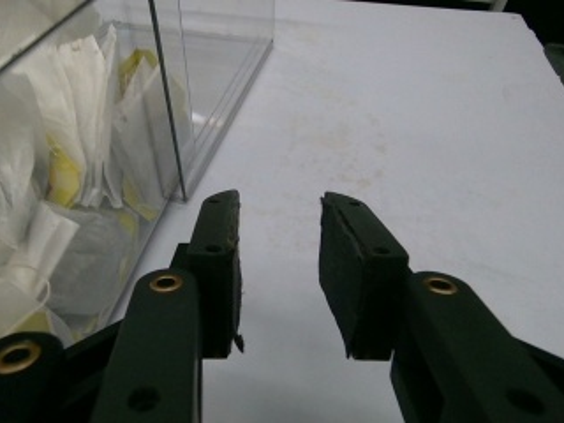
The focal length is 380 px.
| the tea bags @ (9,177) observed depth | 103 millimeters. |
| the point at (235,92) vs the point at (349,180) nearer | The point at (349,180). |
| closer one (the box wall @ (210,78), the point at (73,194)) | The point at (73,194). |
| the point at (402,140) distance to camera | 233 millimeters. |
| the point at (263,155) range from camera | 217 millimeters. |
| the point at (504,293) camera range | 167 millimeters. |
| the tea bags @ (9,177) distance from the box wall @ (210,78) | 187 millimeters. |
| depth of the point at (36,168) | 111 millimeters. |
